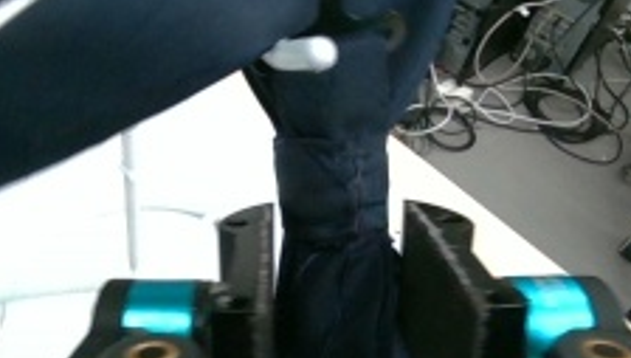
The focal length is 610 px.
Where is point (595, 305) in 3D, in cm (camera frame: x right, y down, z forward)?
(3.6, 1.7, 8.1)

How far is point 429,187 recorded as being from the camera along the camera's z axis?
0.390 meters

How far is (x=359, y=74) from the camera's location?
0.091 metres

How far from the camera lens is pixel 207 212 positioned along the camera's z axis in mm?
318

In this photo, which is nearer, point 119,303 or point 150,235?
point 119,303

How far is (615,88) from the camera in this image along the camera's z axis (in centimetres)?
169.8

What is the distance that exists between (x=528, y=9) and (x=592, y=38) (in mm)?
195

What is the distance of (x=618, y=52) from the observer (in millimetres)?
1819

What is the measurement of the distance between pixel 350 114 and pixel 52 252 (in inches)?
9.44

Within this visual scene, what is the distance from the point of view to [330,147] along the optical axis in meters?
0.090

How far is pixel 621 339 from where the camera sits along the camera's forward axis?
0.237 ft

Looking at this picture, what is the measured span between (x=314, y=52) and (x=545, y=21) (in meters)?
1.612

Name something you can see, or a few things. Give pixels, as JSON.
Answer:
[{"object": "navy bow tie", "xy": [145, 52]}]

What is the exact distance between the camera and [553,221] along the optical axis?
1.318 m

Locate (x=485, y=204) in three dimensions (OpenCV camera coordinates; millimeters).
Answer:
(358, 57, 1323)

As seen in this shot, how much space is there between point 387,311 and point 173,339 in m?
0.041

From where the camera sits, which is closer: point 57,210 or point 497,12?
point 57,210

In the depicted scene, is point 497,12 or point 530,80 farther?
point 530,80
